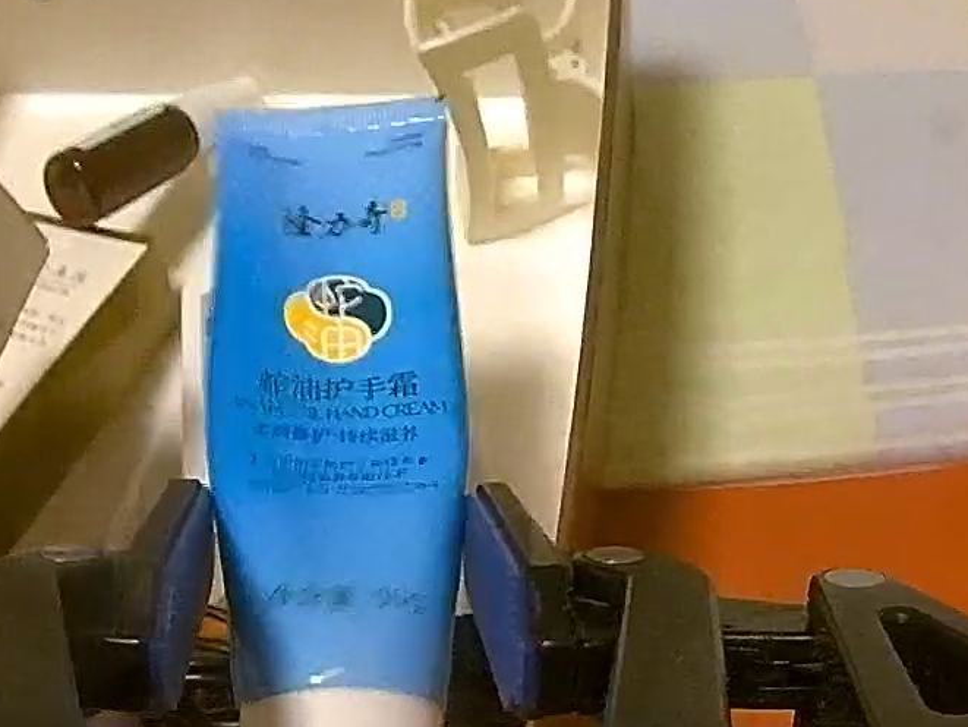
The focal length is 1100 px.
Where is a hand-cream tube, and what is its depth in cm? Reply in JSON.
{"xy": [331, 339], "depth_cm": 16.2}
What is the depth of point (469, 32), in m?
0.263
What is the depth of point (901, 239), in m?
0.299
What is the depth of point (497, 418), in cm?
29.4
